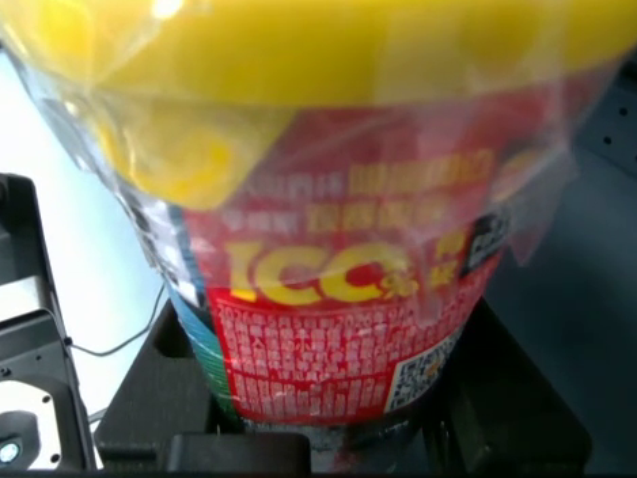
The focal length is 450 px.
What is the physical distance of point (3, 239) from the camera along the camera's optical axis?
0.508 m

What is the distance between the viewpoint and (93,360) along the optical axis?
115.3 cm

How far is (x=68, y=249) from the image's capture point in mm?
1378

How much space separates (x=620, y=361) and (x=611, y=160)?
0.148 metres

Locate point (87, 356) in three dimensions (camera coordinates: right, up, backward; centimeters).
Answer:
(-63.6, -32.3, -116.4)

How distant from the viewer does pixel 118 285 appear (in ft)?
4.192

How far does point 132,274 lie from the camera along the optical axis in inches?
50.88

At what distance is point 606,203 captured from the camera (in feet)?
1.120

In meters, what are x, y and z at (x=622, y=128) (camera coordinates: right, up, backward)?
(0.221, 0.081, -0.344)

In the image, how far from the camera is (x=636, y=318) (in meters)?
0.312

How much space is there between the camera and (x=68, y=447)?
0.380 m

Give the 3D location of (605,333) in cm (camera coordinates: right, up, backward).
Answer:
(18.8, -6.3, -31.1)

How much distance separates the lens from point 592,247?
1.089ft
